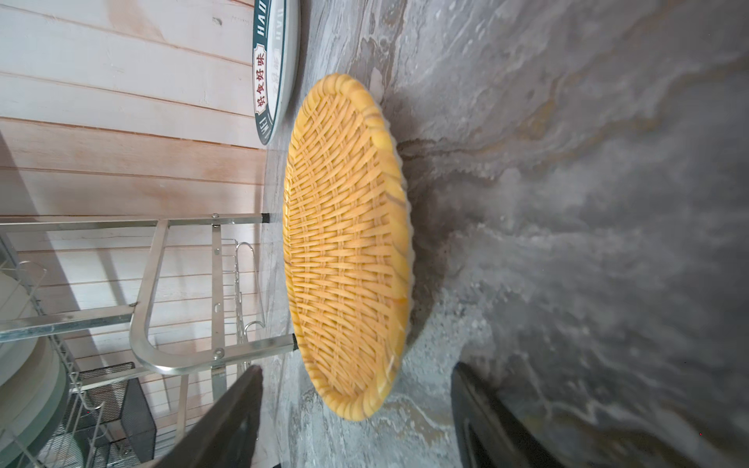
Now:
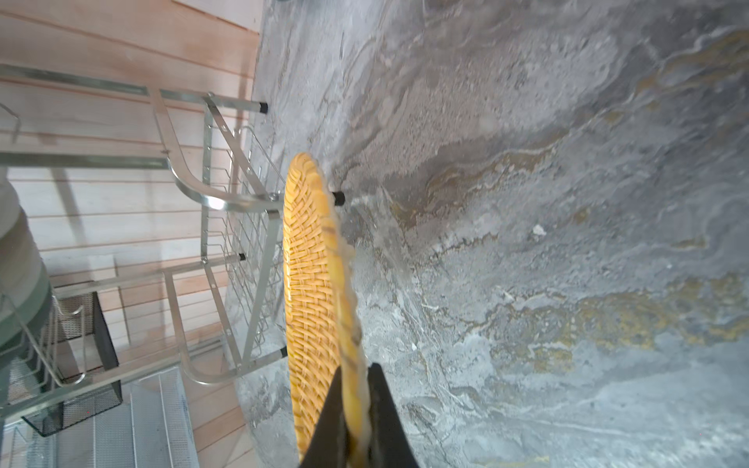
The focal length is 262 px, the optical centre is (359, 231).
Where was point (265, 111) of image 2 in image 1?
[267, 221]
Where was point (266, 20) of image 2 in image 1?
[267, 145]
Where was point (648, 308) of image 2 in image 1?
out of view
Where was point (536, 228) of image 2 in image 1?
out of view
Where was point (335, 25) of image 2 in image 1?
hidden
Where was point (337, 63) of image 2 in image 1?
hidden
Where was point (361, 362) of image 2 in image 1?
moved
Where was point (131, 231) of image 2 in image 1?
[168, 316]
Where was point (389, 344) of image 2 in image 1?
out of view
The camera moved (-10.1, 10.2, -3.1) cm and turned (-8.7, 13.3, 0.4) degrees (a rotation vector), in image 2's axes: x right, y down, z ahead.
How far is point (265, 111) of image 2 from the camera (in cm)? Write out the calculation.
Same point in image 1: (267, 221)
Lens distortion: small, but non-square pixels can throw off triangulation
Depth by eye ≈ 42.4 cm
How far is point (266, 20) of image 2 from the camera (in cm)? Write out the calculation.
Same point in image 1: (267, 145)
Lens distortion: small, but non-square pixels can throw off triangulation
Depth by eye ≈ 39.0 cm
